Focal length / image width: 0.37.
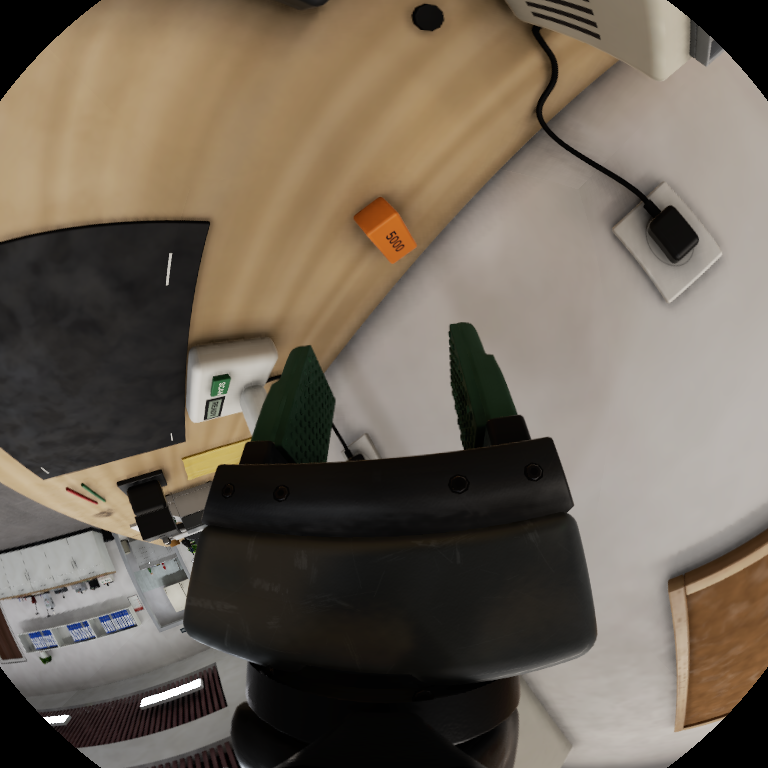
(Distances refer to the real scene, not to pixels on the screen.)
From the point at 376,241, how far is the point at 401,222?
0.088 feet

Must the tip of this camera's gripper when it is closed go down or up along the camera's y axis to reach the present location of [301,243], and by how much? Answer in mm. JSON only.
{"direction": "up", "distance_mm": 111}

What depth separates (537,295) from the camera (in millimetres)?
245

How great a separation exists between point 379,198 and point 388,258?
0.194 feet

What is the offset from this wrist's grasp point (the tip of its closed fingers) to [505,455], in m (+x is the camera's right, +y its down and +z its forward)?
(0.028, 0.025, -0.069)

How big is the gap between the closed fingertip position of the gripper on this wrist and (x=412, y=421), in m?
0.26

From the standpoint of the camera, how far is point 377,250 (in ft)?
0.91

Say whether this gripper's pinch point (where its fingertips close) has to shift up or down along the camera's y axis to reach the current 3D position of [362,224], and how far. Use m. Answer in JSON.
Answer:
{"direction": "up", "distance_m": 0.123}

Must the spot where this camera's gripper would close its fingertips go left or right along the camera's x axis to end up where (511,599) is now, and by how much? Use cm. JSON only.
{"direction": "right", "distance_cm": 2.3}

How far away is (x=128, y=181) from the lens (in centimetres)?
8.6

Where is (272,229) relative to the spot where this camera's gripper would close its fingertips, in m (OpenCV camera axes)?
(-0.086, -0.110, 0.056)

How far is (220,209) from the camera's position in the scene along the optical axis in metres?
0.15

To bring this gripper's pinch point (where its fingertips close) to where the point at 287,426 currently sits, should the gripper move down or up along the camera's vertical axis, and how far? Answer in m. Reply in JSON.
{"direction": "down", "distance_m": 0.022}

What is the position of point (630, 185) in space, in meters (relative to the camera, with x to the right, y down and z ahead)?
(0.208, -0.168, 0.136)

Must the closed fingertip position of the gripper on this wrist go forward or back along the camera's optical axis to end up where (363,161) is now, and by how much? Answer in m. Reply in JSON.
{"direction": "forward", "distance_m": 0.038}

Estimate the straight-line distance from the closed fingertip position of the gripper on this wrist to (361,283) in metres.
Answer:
0.22

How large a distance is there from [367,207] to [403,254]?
0.199 ft

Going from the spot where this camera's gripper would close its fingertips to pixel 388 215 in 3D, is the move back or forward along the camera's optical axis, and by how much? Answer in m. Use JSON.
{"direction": "forward", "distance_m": 0.072}

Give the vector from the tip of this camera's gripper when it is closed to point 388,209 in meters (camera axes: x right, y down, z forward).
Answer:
(0.003, -0.133, 0.072)

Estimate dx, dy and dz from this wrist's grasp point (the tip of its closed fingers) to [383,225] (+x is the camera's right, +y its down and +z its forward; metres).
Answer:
(-0.001, -0.119, 0.076)
